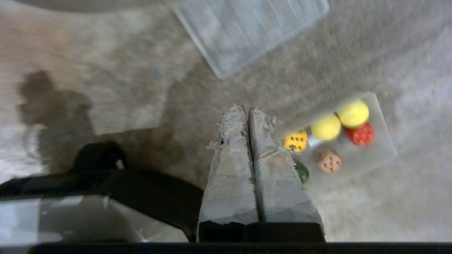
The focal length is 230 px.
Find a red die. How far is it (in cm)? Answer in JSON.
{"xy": [361, 135], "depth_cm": 52.9}
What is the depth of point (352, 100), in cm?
49.1
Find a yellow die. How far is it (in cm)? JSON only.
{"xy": [295, 140], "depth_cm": 53.4}
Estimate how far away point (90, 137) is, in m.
0.603
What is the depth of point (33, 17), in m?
0.500
